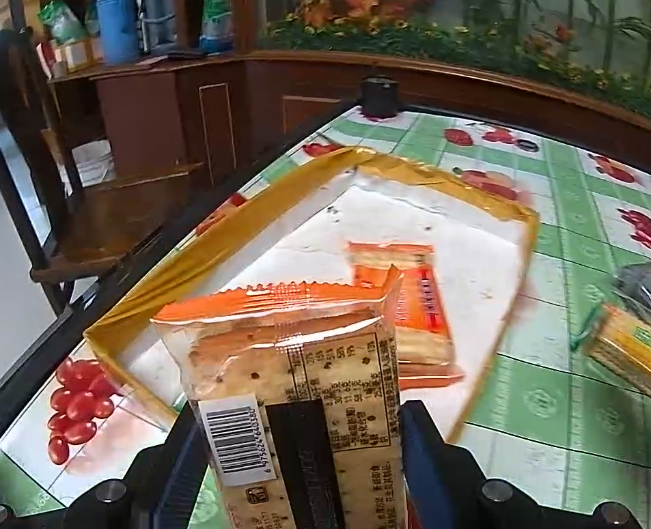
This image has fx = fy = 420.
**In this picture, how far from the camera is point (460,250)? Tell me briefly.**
In this image, the depth of point (460,250) is roughly 32.8 centimeters.

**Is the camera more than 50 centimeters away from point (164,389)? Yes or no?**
no

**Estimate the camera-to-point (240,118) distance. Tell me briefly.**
In camera coordinates, point (240,118) has a depth of 145.1 centimeters.

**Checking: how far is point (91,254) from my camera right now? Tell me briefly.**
Point (91,254) is at a depth of 79.5 centimeters.

